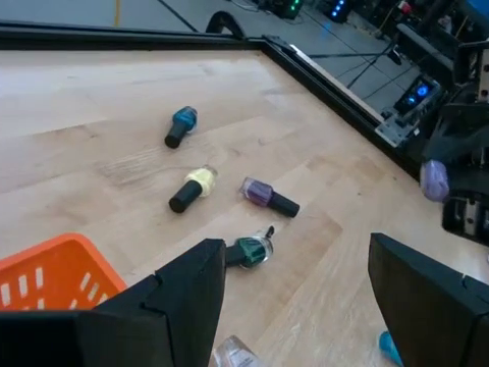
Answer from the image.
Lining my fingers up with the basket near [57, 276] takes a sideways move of 12 cm left.
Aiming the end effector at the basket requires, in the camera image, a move down.
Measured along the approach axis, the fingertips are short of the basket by 4 cm.
